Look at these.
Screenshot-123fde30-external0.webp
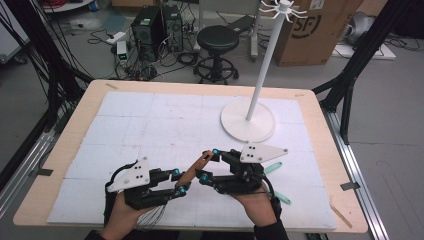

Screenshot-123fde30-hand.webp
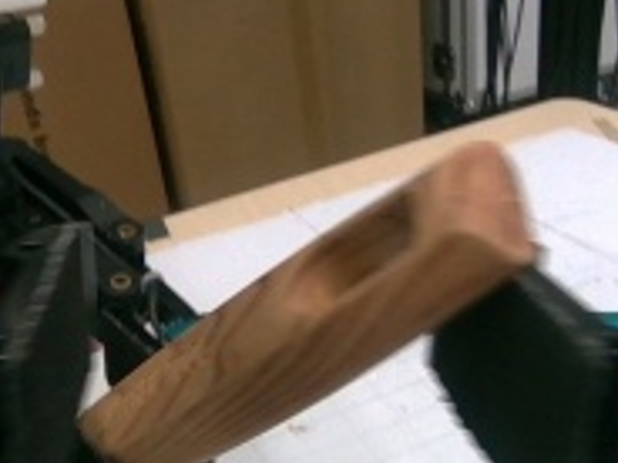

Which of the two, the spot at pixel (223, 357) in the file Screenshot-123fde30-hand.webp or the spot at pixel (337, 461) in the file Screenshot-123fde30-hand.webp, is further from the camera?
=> the spot at pixel (337, 461) in the file Screenshot-123fde30-hand.webp
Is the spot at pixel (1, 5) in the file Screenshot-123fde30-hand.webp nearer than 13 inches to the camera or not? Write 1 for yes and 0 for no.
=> 1
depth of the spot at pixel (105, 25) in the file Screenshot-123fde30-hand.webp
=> about 69.9 inches
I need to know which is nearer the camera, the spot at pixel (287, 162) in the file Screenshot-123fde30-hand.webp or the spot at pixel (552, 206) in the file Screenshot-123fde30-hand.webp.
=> the spot at pixel (552, 206) in the file Screenshot-123fde30-hand.webp
